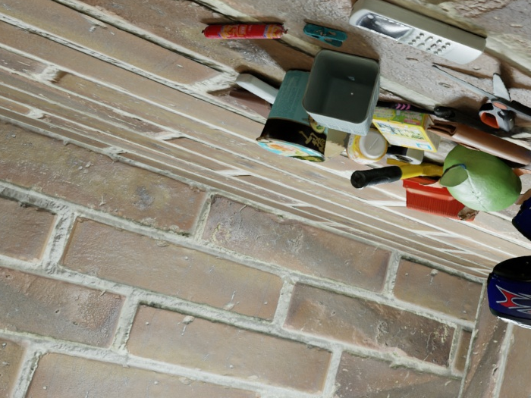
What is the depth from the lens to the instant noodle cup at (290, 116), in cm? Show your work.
Edges: (292, 70), (292, 157)
Physical size parallel to the image plane ~ 13.3 cm
Size in the image = 157 - 70 = 87 px
Focal length ~ 700 px
Distance = focal length * physical size / size in the image = 700 * 13.3 / 87 = 107.0 cm
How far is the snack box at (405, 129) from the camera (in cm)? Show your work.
Edges: (372, 123), (438, 137)
Physical size parallel to the image plane ~ 11.1 cm
Size in the image = sqrt((438 - 372)**2 + (137 - 123)**2) = 67 px
Distance = focal length * physical size / size in the image = 700 * 11.1 / 67 = 116.0 cm
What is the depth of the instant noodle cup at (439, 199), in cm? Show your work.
Edges: (405, 195), (477, 211)
Physical size parallel to the image plane ~ 15.3 cm
Size in the image = sqrt((477 - 405)**2 + (211 - 195)**2) = 74 px
Distance = focal length * physical size / size in the image = 700 * 15.3 / 74 = 144.7 cm
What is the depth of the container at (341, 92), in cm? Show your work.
Edges: (351, 54), (334, 130)
Physical size parallel to the image plane ~ 10.8 cm
Size in the image = sqrt((351 - 334)**2 + (130 - 54)**2) = 78 px
Distance = focal length * physical size / size in the image = 700 * 10.8 / 78 = 96.9 cm
